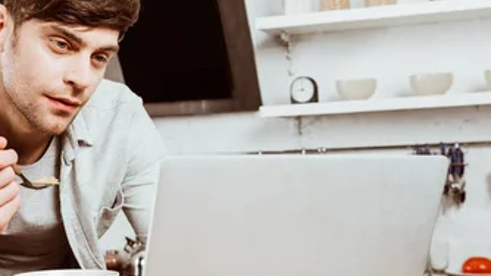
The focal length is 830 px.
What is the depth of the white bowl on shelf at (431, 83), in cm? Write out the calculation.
Endpoints: (410, 84), (452, 81)
Actual size ≈ 15.2 cm
Size in pixels = √((452 - 410)² + (84 - 81)²) = 42 px
Distance from the camera = focal length · actual size / size in pixels = 830 · 15.2 / 42 = 300.4 cm
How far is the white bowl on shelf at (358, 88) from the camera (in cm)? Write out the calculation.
Endpoints: (336, 88), (376, 87)
Actual size ≈ 14.9 cm
Size in pixels = √((376 - 336)² + (88 - 87)²) = 40 px
Distance from the camera = focal length · actual size / size in pixels = 830 · 14.9 / 40 = 309.2 cm
